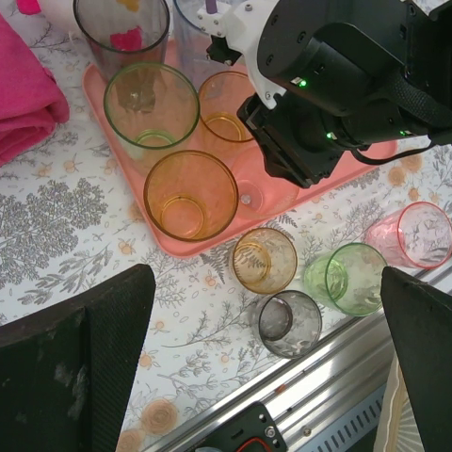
What lateral offset do the fingertips have to make up to be aligned with the salmon-pink tray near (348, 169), in centimetres?
Answer:
Right: 11.9 centimeters
I need the distance between the fingertips and the pink towel near (16, 103). Answer in centimetres.
Answer:
35.6 centimeters
Which way, and how far, should the hand shift sideways to be centered on the green-rimmed near (343, 280), in centimetres?
Answer:
Right: 10.5 centimeters
Ignoring left-right and up-down, how far ahead of the fingers along the gripper's pointing direction is the salmon-pink tray, in centimetres?
Answer:
32.8 centimeters
